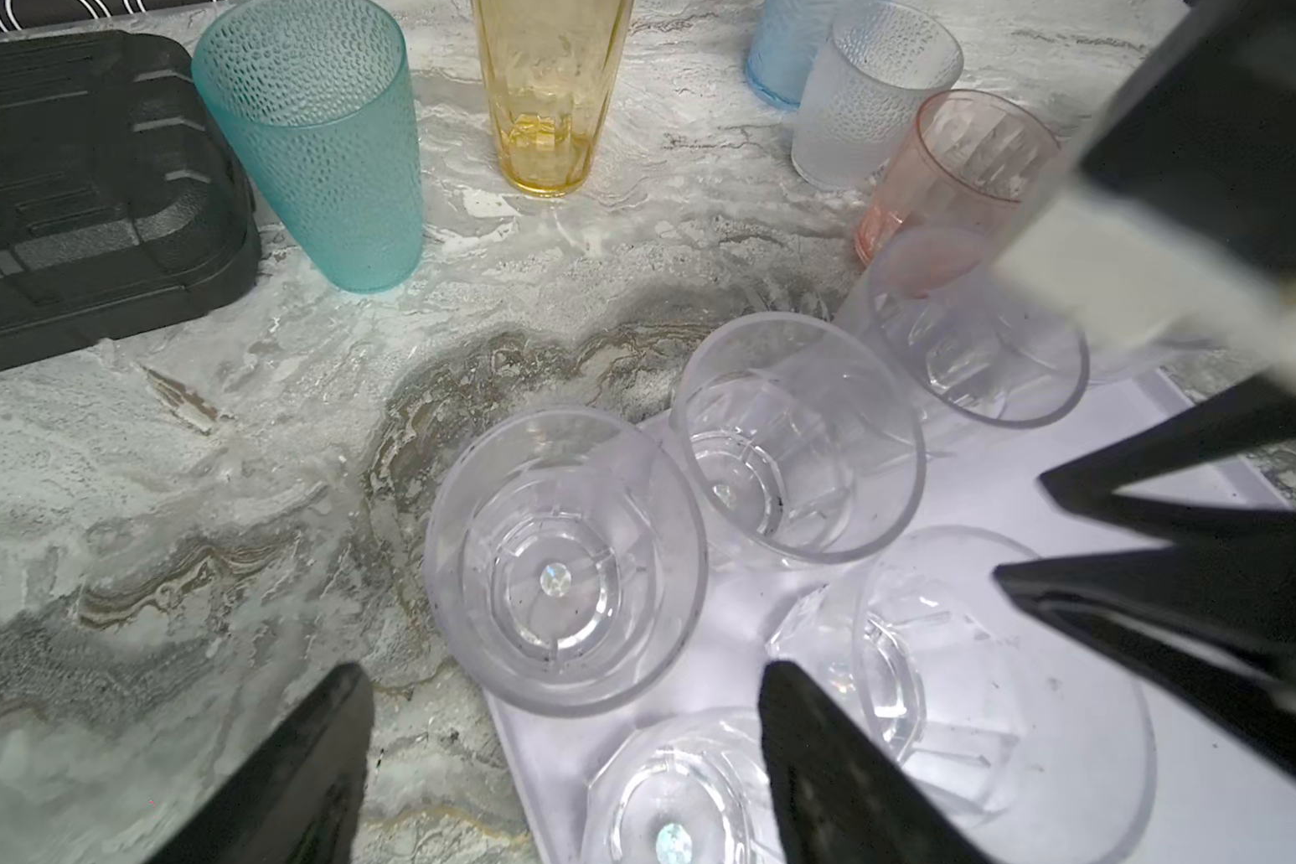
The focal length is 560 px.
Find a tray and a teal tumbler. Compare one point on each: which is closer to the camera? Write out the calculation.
Tray: pixel (1205, 843), depth ≈ 22.1 cm
Teal tumbler: pixel (300, 64), depth ≈ 24.8 cm
Comparison: 22.1 < 24.8
Closer to the camera: tray
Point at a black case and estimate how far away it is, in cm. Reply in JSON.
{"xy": [15, 194], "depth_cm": 23.7}
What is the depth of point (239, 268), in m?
0.278
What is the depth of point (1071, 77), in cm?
43.4
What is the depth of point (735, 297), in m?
0.324
